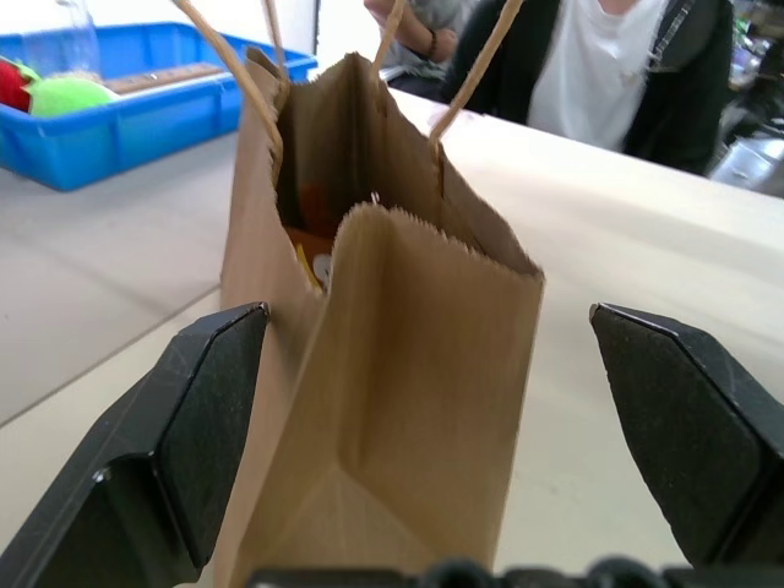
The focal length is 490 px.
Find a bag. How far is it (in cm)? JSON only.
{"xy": [376, 464], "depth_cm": 14.2}
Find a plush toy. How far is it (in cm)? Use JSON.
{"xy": [58, 97], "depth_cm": 40.2}
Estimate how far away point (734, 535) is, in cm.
6.4
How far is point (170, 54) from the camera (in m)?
0.63
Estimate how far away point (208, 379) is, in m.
0.07
